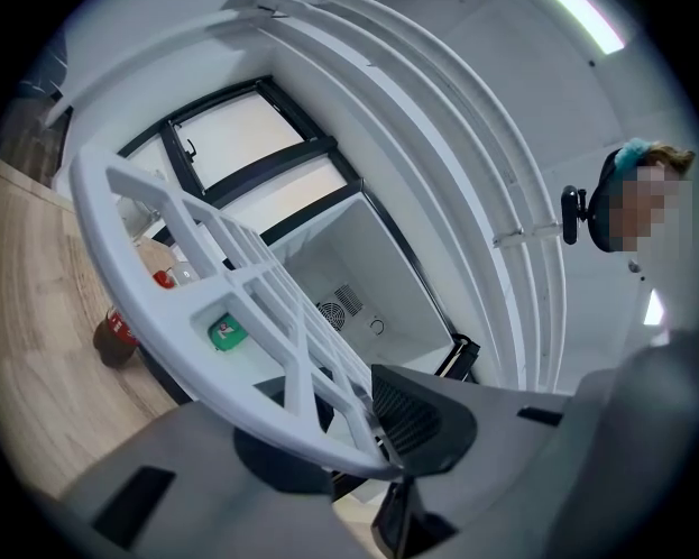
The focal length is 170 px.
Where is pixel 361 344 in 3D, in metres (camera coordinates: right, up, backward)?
(0.036, -0.189, -0.475)

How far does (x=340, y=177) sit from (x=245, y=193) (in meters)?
0.590

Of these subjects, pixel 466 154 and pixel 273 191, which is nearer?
pixel 466 154

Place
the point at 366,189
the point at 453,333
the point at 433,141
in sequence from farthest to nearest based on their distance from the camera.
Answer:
1. the point at 433,141
2. the point at 453,333
3. the point at 366,189

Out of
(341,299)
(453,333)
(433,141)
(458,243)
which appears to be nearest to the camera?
(453,333)

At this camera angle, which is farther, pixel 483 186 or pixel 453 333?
pixel 483 186

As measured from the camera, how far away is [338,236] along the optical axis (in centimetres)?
39.3

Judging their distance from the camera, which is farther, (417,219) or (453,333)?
(417,219)

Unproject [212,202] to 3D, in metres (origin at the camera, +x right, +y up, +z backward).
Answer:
(-0.676, 0.381, -0.660)

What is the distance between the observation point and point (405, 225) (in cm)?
98.7

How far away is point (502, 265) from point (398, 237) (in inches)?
39.69

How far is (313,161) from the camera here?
94.1 centimetres

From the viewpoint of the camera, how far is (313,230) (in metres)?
0.269

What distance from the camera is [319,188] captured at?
3.108 feet

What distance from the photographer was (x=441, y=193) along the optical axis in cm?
87.5

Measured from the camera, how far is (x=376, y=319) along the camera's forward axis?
49.3cm

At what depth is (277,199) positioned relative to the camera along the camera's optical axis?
0.855 m

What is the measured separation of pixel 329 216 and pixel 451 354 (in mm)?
376

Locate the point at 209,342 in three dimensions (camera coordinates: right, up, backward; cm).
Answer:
(-29.9, -13.6, -28.8)

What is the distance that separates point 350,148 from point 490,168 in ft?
2.542

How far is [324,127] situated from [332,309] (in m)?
1.171

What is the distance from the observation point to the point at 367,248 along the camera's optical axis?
347 millimetres

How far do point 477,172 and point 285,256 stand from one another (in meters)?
0.936
